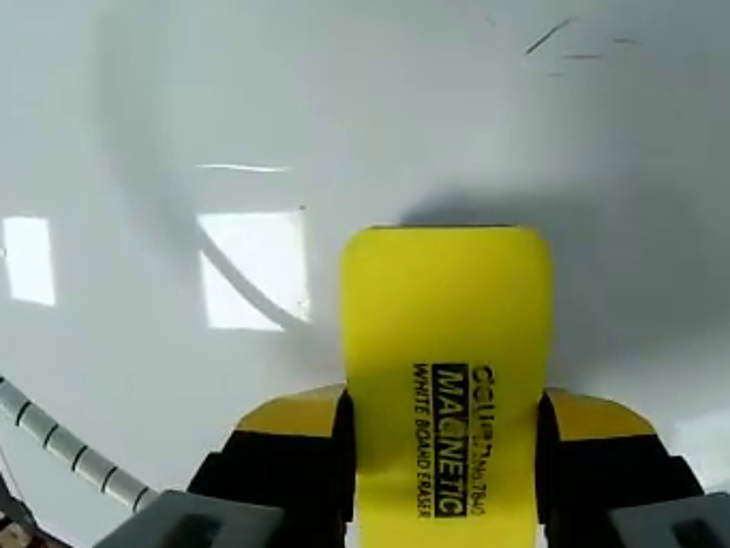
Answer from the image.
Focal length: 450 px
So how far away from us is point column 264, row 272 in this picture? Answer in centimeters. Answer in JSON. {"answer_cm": 15.5}
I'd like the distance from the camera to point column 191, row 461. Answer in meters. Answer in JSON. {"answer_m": 0.178}
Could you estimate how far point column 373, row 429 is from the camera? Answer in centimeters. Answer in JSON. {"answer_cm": 10.2}
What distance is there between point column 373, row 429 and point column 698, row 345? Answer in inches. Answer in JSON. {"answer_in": 4.9}
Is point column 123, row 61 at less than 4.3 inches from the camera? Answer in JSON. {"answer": false}
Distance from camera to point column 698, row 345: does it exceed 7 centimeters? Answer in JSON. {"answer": true}
